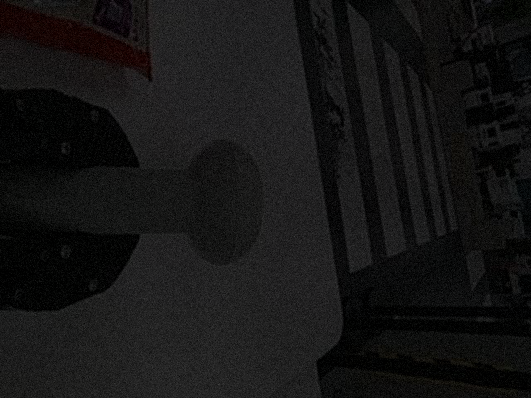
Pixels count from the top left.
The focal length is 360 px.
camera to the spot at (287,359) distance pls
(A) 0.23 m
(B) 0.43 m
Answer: B
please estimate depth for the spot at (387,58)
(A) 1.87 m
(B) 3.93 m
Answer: B
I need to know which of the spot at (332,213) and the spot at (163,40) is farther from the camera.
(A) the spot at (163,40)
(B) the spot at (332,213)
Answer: B
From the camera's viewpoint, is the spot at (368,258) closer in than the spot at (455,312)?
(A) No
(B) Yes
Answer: A
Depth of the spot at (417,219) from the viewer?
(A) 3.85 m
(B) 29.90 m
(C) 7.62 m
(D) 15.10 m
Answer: A
